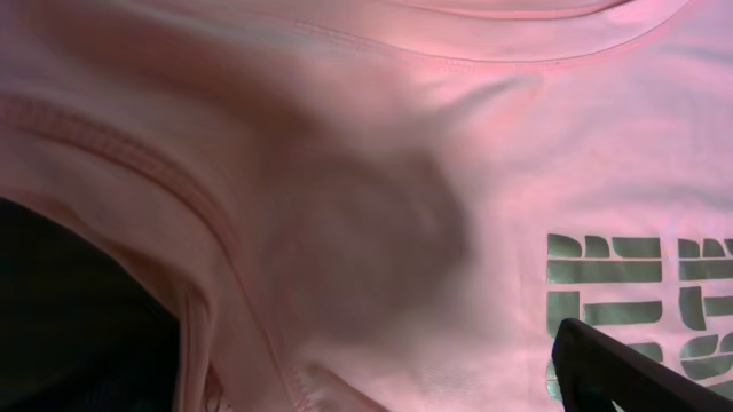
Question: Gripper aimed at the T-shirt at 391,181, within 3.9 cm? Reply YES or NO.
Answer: YES.

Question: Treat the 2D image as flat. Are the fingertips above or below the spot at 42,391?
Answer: Above.

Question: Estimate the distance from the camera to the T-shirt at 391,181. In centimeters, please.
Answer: 12.2 cm.

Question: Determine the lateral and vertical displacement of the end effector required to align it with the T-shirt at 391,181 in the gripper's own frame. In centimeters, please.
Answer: Right by 0.8 cm / up by 2.6 cm.

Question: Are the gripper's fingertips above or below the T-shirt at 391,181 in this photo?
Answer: Below.

